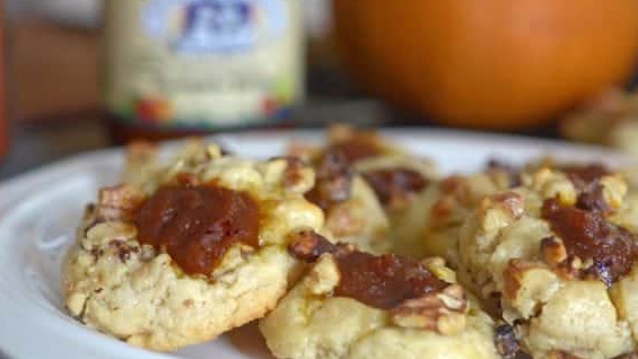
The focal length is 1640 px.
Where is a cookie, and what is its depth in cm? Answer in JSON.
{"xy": [188, 246], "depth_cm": 36.4}
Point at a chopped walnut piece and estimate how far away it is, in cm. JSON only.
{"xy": [434, 312], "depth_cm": 34.5}
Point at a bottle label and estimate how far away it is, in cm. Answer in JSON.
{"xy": [202, 47], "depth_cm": 52.5}
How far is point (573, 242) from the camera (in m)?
0.364
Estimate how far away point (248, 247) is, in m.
0.368
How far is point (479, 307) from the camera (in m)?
0.365
